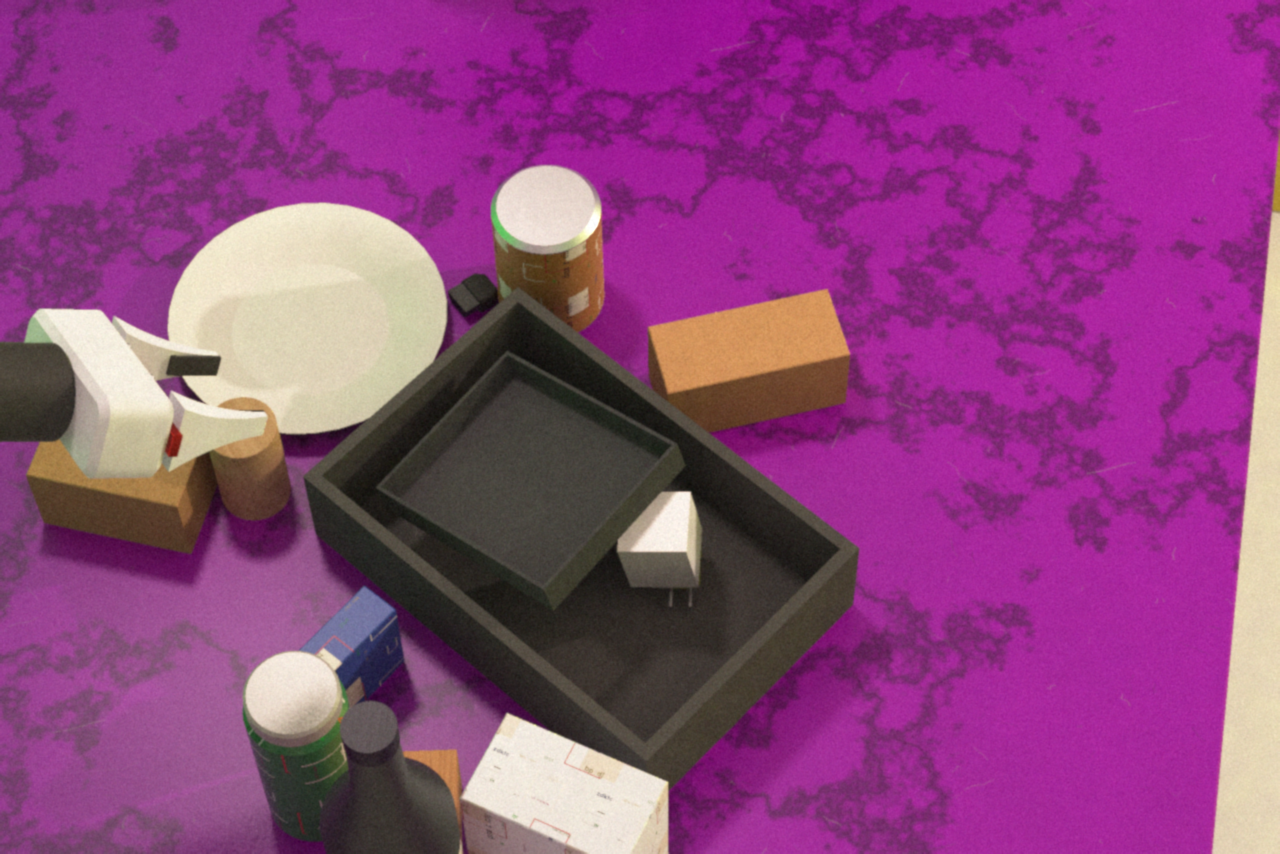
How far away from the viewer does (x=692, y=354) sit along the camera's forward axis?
1.88m

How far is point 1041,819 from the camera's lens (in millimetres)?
1765

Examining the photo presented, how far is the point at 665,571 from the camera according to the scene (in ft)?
5.93

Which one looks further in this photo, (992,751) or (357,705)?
(992,751)

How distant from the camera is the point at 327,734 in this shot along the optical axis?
1.66 metres

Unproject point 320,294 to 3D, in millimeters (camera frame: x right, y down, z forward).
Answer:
(-224, -93, 1978)

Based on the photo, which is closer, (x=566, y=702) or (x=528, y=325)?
(x=566, y=702)

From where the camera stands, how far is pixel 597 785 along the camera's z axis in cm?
161.1

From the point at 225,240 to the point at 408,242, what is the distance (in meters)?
0.13

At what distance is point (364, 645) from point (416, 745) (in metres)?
0.08

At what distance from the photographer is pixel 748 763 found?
1.79 metres

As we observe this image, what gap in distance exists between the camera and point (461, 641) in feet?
5.94

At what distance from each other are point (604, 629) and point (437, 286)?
28.7cm

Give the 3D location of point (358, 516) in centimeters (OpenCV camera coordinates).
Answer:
(-18.0, 5.7, 180.0)

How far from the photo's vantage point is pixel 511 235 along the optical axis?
1873 millimetres

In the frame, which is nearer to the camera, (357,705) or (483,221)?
(357,705)

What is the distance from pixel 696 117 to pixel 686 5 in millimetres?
107

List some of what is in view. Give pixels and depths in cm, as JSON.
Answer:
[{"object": "tray", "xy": [531, 478], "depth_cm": 182.4}, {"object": "plate", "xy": [311, 313], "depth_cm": 197.0}]
